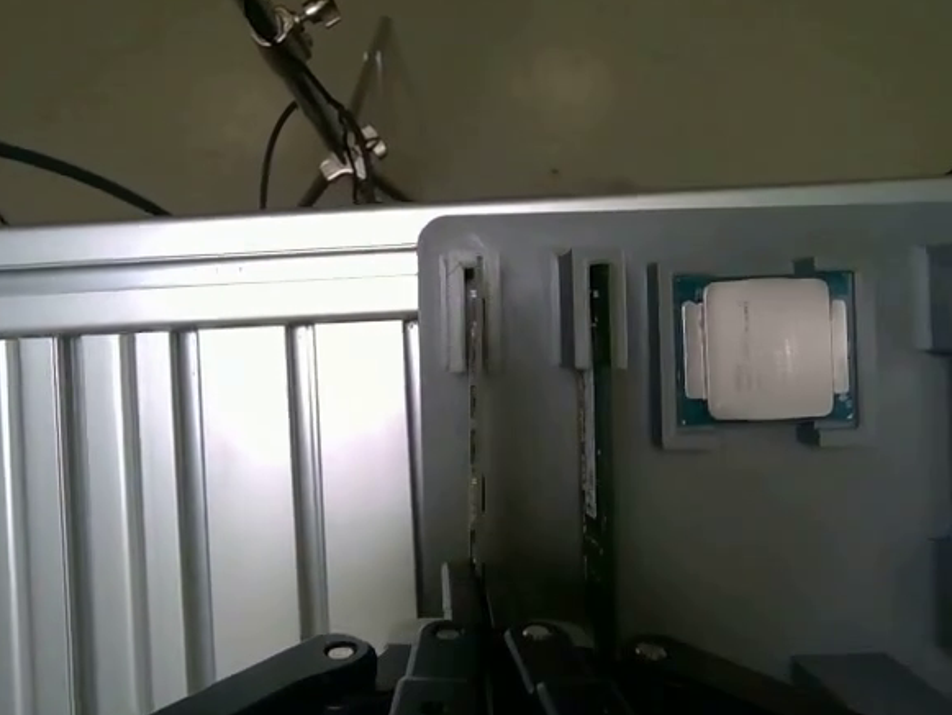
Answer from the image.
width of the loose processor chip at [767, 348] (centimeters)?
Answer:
5.3 centimeters wide.
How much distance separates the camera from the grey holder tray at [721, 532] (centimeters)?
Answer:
20.5 centimeters or so.
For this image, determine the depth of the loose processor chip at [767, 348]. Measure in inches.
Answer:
Looks like 7.5 inches.
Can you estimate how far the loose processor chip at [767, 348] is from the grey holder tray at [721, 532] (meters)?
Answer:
Roughly 0.061 meters in a straight line.
